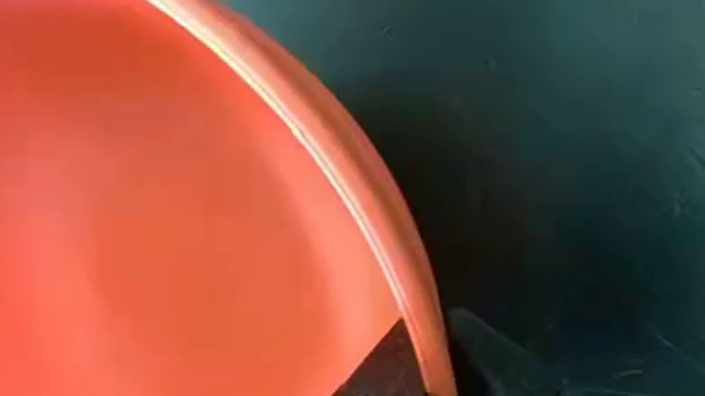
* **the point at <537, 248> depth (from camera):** 13 centimeters
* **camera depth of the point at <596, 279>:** 13 centimeters
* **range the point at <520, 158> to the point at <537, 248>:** 2 centimeters
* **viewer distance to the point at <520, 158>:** 13 centimeters
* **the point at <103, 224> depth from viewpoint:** 13 centimeters
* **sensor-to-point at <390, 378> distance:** 7 centimeters
